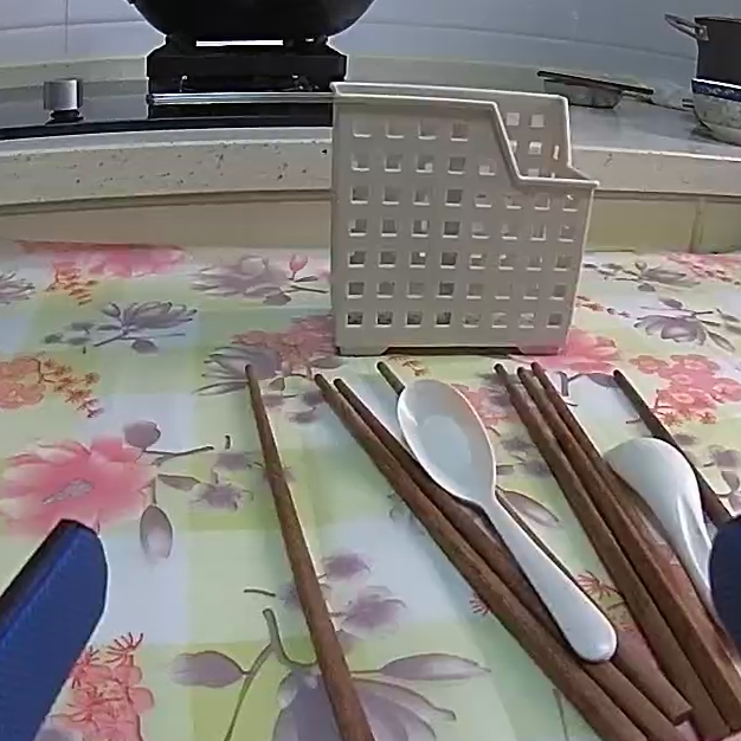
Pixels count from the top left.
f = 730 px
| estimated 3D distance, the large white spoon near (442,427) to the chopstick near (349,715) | 14.6 centimetres |
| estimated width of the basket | 14.4 centimetres |
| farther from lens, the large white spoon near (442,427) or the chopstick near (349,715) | The large white spoon |
